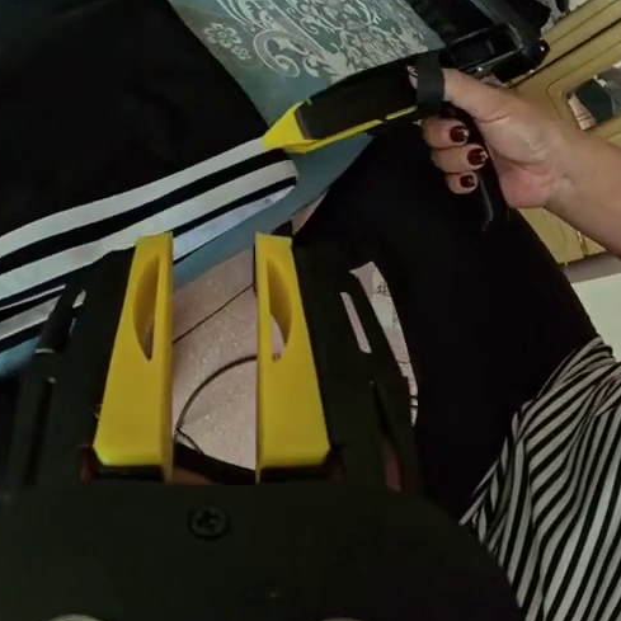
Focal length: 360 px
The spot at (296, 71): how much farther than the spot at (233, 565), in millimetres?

305 millimeters.

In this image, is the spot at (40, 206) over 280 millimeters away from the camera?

No.

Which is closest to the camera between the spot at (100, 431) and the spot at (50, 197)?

The spot at (100, 431).

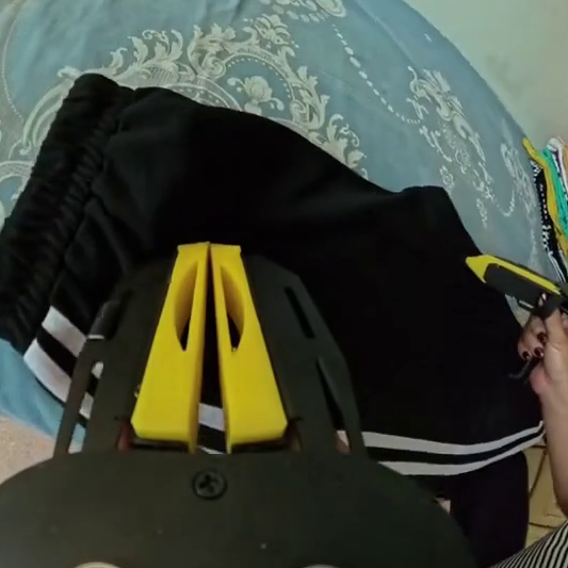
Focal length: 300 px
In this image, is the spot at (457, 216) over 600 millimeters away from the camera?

No.

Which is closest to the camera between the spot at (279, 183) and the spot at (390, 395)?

The spot at (279, 183).

